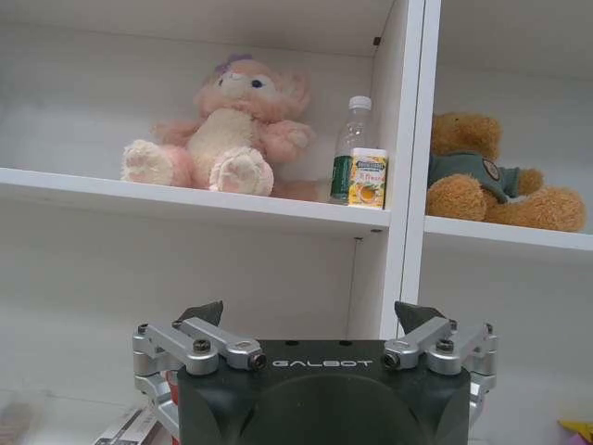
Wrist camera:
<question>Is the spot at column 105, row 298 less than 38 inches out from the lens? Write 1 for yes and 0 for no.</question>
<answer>1</answer>
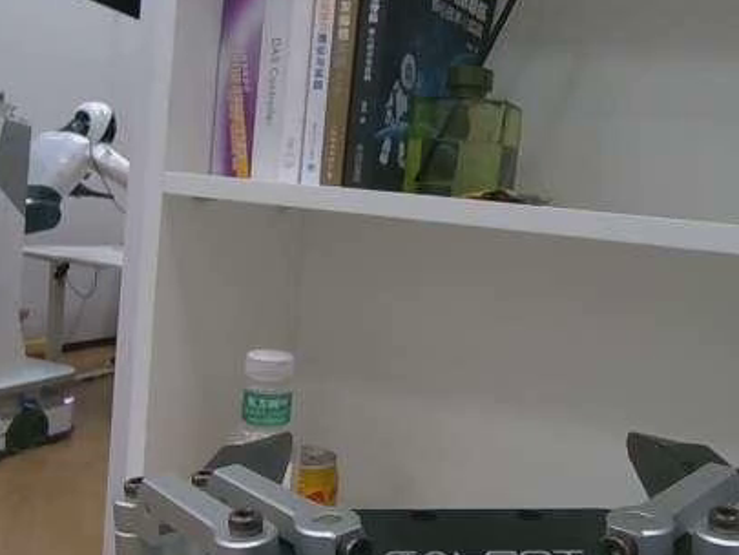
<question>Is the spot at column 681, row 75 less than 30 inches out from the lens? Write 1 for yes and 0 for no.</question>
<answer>1</answer>
